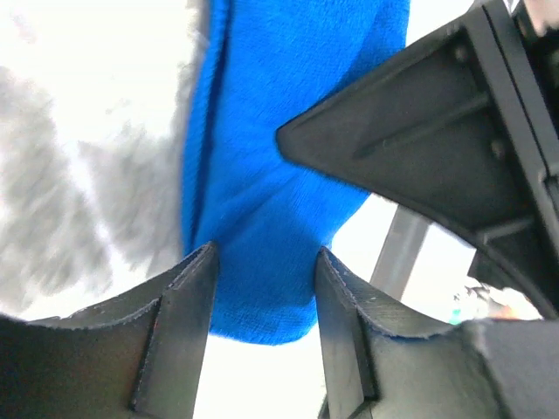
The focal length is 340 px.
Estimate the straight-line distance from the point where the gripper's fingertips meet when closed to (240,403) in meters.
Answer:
0.16

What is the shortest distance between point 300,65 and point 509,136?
2.83 inches

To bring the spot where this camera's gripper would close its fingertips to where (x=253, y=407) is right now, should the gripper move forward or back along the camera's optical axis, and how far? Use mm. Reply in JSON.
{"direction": "forward", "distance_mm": 118}

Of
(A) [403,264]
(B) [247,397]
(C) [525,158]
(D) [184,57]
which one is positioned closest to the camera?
(C) [525,158]

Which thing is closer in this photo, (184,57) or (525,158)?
(525,158)

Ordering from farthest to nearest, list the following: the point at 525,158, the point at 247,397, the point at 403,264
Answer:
the point at 403,264
the point at 247,397
the point at 525,158

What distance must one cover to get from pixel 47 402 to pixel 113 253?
0.329 ft

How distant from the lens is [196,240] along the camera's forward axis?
15.6 centimetres

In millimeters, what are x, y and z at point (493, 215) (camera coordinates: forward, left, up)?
(112, -71, -1)

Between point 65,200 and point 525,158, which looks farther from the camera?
point 65,200

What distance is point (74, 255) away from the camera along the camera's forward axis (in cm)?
12.8

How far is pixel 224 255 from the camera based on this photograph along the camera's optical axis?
5.80 inches

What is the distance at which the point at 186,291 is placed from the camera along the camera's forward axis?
0.10 m

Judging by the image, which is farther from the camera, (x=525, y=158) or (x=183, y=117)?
(x=183, y=117)

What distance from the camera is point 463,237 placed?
4.42 inches

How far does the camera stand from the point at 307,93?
0.13 meters

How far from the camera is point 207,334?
0.13m

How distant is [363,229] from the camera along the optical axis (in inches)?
12.38

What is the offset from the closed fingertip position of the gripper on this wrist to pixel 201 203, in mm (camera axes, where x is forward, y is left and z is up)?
(1, 28, 21)

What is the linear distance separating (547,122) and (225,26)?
111mm

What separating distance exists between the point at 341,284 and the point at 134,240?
92 millimetres

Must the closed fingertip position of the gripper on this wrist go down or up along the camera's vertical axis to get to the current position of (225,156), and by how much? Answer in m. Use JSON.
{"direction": "up", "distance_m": 0.040}

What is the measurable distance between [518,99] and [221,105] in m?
0.10

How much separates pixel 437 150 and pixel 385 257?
0.906 ft

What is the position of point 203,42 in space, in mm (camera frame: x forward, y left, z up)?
(139, 31, 69)

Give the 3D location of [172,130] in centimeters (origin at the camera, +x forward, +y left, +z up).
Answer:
(14.2, 4.4, 3.4)

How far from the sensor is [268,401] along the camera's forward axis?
0.928 ft
